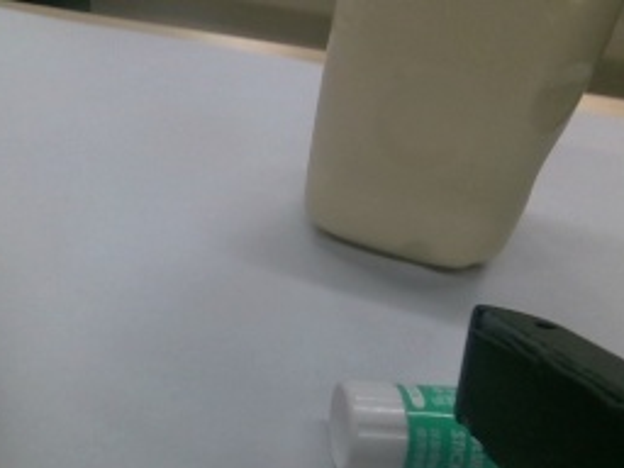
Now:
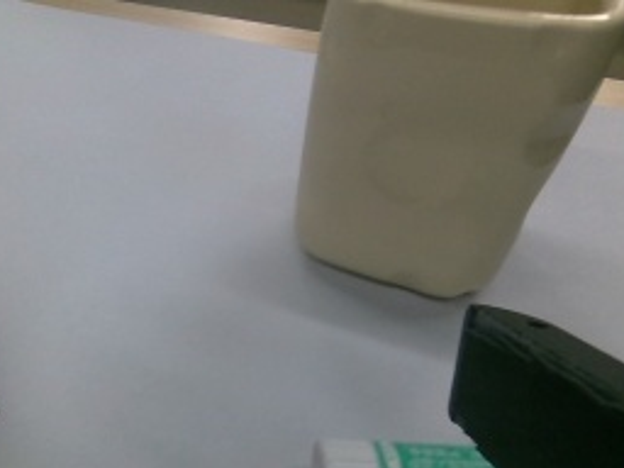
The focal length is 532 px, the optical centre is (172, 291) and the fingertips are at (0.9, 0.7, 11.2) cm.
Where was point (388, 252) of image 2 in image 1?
[399, 221]
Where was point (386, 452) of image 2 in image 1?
[409, 390]
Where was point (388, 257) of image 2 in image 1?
[399, 227]
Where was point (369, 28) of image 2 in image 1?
out of view
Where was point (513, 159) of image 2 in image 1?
[518, 123]
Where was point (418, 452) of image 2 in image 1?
[441, 390]
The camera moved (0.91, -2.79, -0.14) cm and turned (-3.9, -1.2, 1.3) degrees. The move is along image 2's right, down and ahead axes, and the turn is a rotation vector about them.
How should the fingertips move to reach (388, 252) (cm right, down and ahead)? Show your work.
In image 1: (399, 221)
Lens distortion: small
Without the rotation = (399, 221) rotated by (3.9, 1.2, -1.3) degrees = (413, 178)
Disparity in y = 178 − 252 = -74 px
Pixels from centre = 178 − 291 = -113 px
Depth = (focal length × move down − pixels from centre × move ahead) / disparity = (532 × (-2.79) − (-113) × (-0.14)) / (-74) = (-1484.28 − 15.82) / (-74) = -1500.1 / (-74) = 20.3 cm
Right of the camera = (x − centre x) × depth / focal length = (388 − 172) × 20.3 / 532 = 8.2 cm
Down from the camera = (y − centre y) × depth / focal length = (252 − 291) × 20.3 / 532 = -1.5 cm
From the fingertips = (right, down, depth) − fingertips = (8.2, -1.5, 20.3) − (0.9, 0.7, 11.2) = (7.3, -2.2, 9.1) cm
Between the fingers? no
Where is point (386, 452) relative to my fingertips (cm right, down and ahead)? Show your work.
In image 1: (409, 390)
Lens distortion: small
Without the rotation = (409, 390) rotated by (3.9, 1.2, -1.3) degrees = (422, 348)
Disparity in y = 348 − 452 = -104 px
Pixels from centre = 348 − 291 = 57 px
Depth = (focal length × move down − pixels from centre × move ahead) / disparity = (532 × (-2.79) − 57 × (-0.14)) / (-104) = (-1484.28 − (-7.98)) / (-104) = -1476.3 / (-104) = 14.2 cm
Right of the camera = (x − centre x) × depth / focal length = (386 − 172) × 14.2 / 532 = 5.7 cm
Down from the camera = (y − centre y) × depth / focal length = (452 − 291) × 14.2 / 532 = 4.3 cm
From the fingertips = (right, down, depth) − fingertips = (5.7, 4.3, 14.2) − (0.9, 0.7, 11.2) = (4.8, 3.6, 3.0) cm
Between the fingers? no
